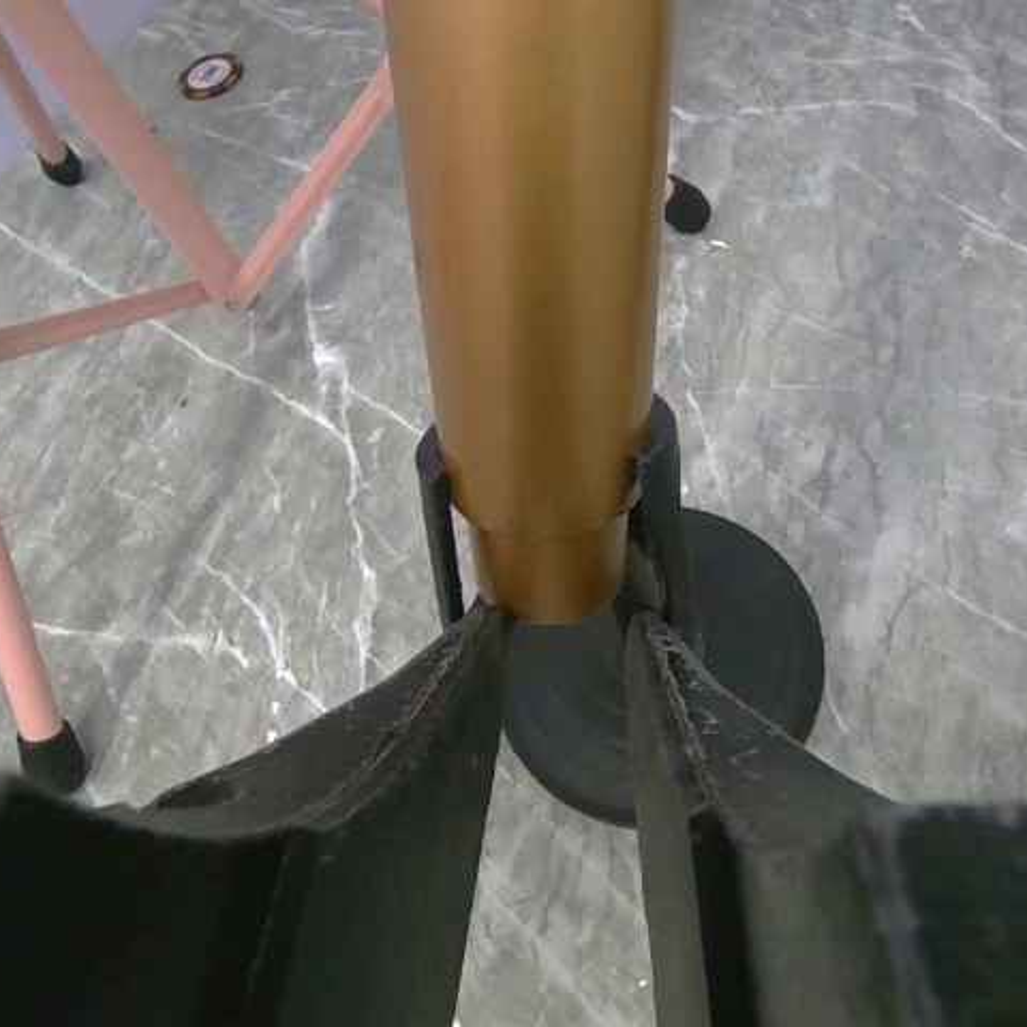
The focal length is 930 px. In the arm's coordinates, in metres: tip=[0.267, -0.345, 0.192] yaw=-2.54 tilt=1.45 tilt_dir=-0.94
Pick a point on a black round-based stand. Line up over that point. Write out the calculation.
Black round-based stand: pixel (767, 642)
Spot straight below the gripper: (559, 627)
Error right in the picture ≈ 0.035 m
Error up in the picture ≈ 0.066 m
Picture right, in the arm's axes = (cos(yaw), sin(yaw)) = (cos(-2.54), sin(-2.54)) = (-0.824, -0.566)
Picture up, in the arm's axes = (-sin(yaw), cos(yaw)) = (0.566, -0.824)
Move = error right · picture right + error up · picture up = 0.035 · (-0.824, -0.566) + 0.066 · (0.566, -0.824) = (0.009, -0.074) m
Target = tip + move = (0.267, -0.345) + (0.009, -0.074) = (0.276, -0.419) m
Length of the move = √(0.009² + (-0.074)²) = 0.075 m
Already lined up (within 0.02 m)? 0.075 ≥ 0.02, so no
